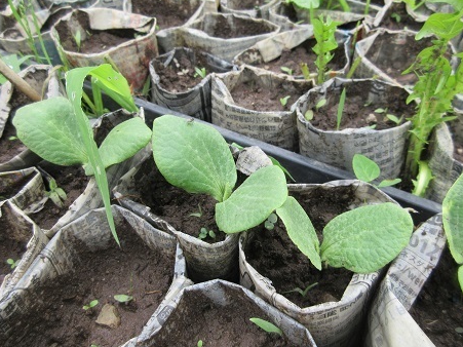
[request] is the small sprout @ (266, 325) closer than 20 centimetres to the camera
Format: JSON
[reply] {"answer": false}
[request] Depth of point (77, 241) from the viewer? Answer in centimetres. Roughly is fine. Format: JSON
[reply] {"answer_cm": 33}
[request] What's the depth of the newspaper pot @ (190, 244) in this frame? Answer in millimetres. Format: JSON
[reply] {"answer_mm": 311}
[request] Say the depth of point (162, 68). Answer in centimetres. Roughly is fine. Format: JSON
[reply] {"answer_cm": 47}
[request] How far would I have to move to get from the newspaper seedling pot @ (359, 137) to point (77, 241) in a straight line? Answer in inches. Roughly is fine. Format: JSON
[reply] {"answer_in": 8}
